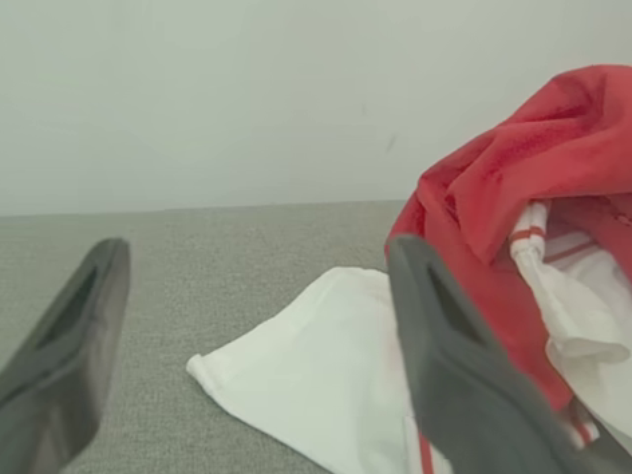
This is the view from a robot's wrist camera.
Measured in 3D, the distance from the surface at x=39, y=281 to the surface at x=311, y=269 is 16.4 centimeters.
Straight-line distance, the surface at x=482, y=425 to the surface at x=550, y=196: 21.3 centimeters.
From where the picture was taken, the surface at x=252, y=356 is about 31.3 centimeters away.
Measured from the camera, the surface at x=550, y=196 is 27.3 centimeters away.
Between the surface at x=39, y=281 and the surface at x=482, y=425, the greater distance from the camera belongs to the surface at x=39, y=281.
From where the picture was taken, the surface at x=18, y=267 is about 39.1 centimeters away.
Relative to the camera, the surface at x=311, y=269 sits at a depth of 40.1 centimeters.
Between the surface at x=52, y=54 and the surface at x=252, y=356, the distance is 40.5 centimeters.
